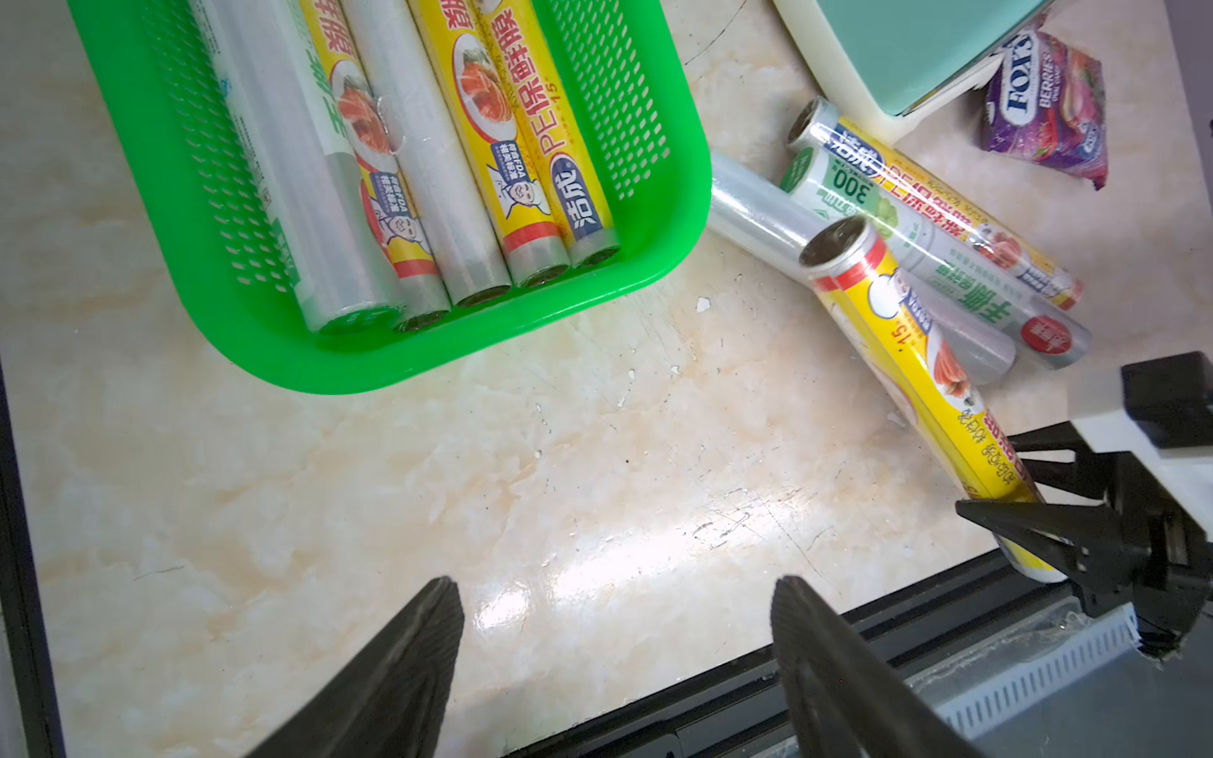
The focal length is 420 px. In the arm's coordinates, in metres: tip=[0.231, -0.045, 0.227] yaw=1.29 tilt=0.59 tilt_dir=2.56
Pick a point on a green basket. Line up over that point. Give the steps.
Green basket: at (613, 45)
Where the gripper would land: (552, 467)
Gap right in the picture ≈ 0.030 m
Gap up in the picture ≈ 0.253 m
Picture right, in the arm's axes = (cos(yaw), sin(yaw)) = (cos(1.29), sin(1.29)) = (0.277, 0.961)
Picture up, in the arm's axes = (-sin(yaw), cos(yaw)) = (-0.961, 0.277)
Move = gap right × picture right + gap up × picture up = 0.030 × (0.277, 0.961) + 0.253 × (-0.961, 0.277) = (-0.235, 0.099) m
Goal = tip + move = (0.231, -0.045) + (-0.235, 0.099) = (-0.004, 0.054) m
Distance to move = √((-0.235)² + 0.099²) = 0.255 m
Lined up already (within 0.02 m)? 0.255 ≥ 0.02, so no
